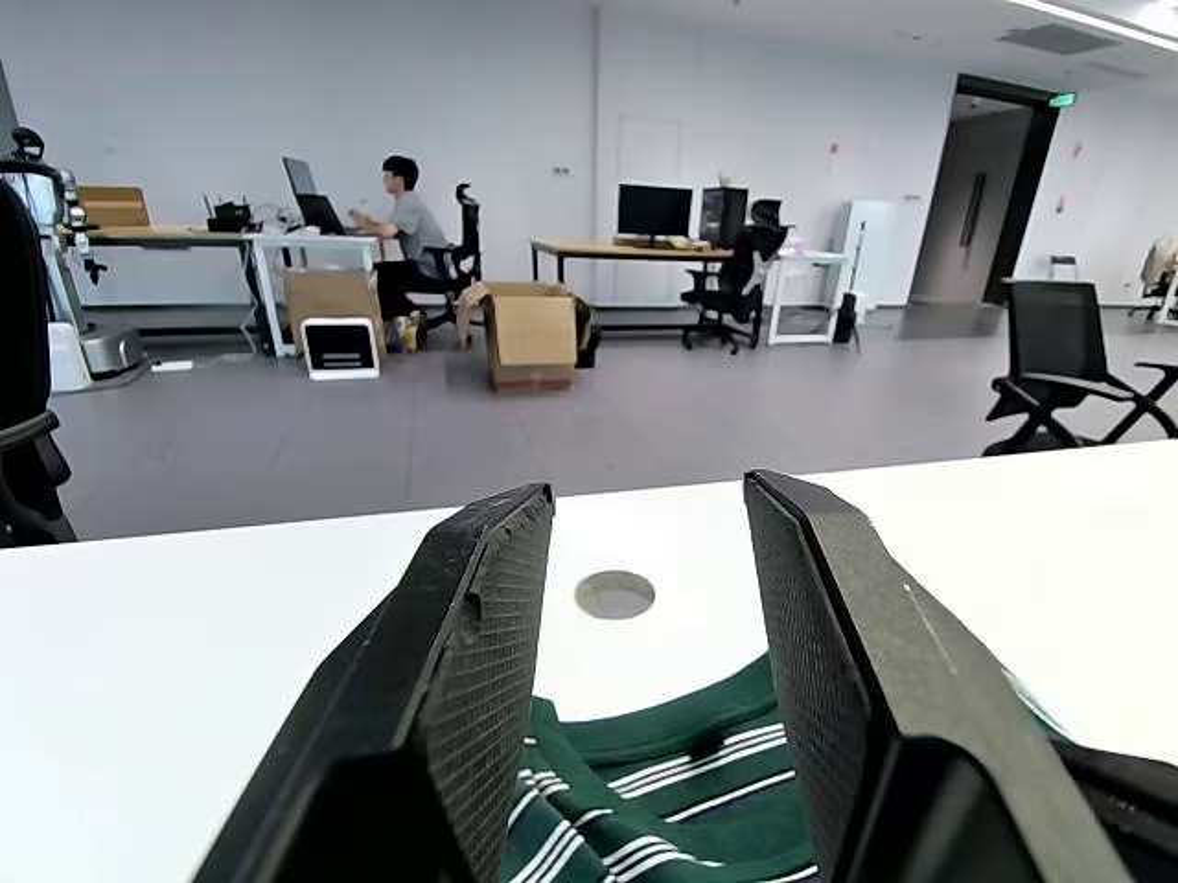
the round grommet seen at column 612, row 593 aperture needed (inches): 2
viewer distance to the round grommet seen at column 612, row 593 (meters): 0.38
